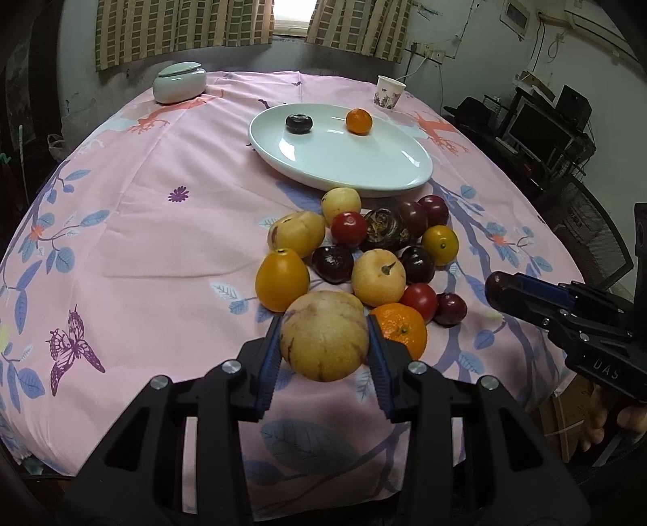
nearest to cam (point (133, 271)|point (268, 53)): Point (133, 271).
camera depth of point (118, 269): 16.1 cm.
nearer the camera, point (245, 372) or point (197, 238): Point (245, 372).
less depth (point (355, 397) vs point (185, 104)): Point (355, 397).
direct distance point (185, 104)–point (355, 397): 58.5 cm.
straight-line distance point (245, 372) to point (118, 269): 17.7 cm.
